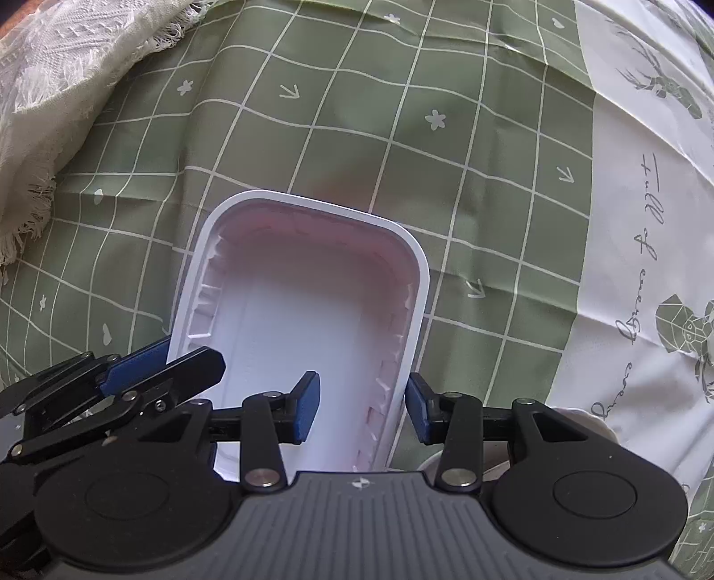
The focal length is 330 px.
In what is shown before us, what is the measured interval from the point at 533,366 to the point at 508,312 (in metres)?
0.039

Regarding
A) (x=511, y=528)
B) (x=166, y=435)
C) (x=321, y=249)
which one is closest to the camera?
(x=511, y=528)

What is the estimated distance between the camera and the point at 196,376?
133 mm

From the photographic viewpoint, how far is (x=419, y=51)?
0.190 meters

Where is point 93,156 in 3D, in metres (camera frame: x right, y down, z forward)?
(-0.227, -0.123, 0.194)

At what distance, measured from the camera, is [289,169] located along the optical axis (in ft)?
0.612

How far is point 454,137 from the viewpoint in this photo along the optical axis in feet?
0.617

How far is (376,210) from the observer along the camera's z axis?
18.9 cm

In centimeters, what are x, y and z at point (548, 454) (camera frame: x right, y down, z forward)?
(4.0, 3.3, 5.8)

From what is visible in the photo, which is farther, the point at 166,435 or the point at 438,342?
the point at 438,342

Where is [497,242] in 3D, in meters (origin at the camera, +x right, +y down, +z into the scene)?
(0.084, -0.035, 0.190)

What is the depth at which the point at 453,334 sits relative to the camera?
0.188 m

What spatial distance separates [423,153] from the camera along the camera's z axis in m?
0.188

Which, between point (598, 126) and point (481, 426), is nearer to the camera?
point (481, 426)

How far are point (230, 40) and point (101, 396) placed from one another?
246mm

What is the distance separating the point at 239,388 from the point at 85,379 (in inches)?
3.51

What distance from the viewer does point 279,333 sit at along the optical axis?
18.2 cm

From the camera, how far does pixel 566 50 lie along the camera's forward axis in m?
0.191

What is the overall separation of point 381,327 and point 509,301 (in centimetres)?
8.1

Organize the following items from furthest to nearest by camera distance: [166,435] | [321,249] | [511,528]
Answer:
1. [321,249]
2. [166,435]
3. [511,528]

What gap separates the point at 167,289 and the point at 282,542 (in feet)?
0.626

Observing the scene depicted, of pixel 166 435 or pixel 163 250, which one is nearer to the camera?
pixel 166 435

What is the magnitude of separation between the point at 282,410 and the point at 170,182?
180mm
